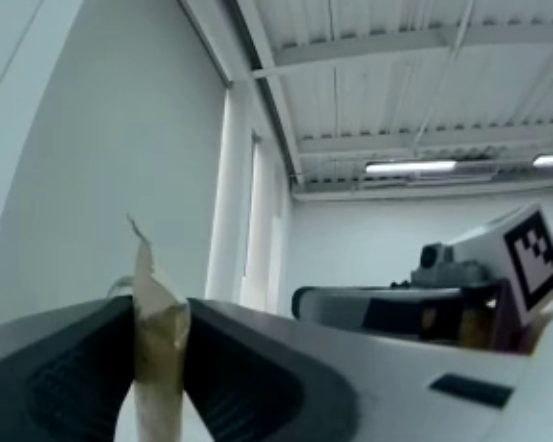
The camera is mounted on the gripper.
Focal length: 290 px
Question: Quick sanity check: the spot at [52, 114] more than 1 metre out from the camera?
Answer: no

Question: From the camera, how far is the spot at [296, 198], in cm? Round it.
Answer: about 521 centimetres

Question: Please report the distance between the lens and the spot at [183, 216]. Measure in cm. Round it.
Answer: about 144 centimetres

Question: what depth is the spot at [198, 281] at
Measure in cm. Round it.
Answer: about 171 centimetres

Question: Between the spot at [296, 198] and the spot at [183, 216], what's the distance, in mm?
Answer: about 3872 millimetres

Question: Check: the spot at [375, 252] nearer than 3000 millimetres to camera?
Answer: no

